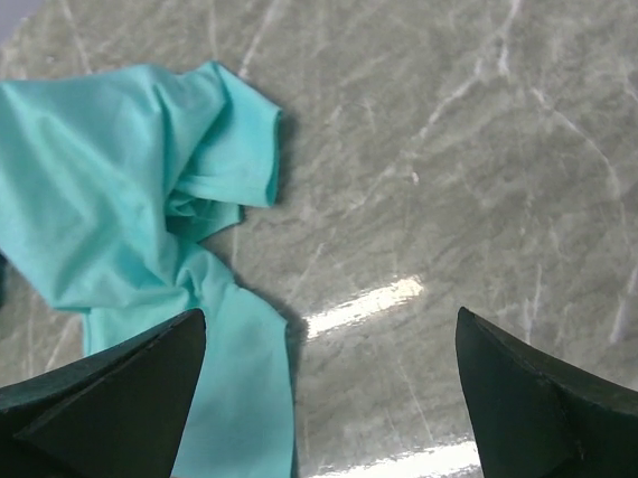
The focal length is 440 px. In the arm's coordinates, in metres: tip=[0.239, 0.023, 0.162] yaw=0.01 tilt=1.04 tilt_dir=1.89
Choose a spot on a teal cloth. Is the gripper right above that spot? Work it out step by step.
Teal cloth: pixel (109, 170)
Going straight down, the gripper lands at: (447, 314)
Gap right in the picture ~ -0.232 m
Gap up in the picture ~ 0.105 m
Picture right, in the arm's axes = (cos(yaw), sin(yaw)) = (cos(0.01), sin(0.01)) = (1.000, 0.010)
Picture up, in the arm's axes = (-sin(yaw), cos(yaw)) = (-0.010, 1.000)
Move = gap right * picture right + gap up * picture up = -0.232 * (1.000, 0.010) + 0.105 * (-0.010, 1.000) = (-0.233, 0.103) m
Goal = tip + move = (0.239, 0.023) + (-0.233, 0.103) = (0.006, 0.126) m
Distance to move = sqrt((-0.233)**2 + 0.103**2) = 0.255 m
Lined up (within 0.02 m)? 0.255 >= 0.02, so no
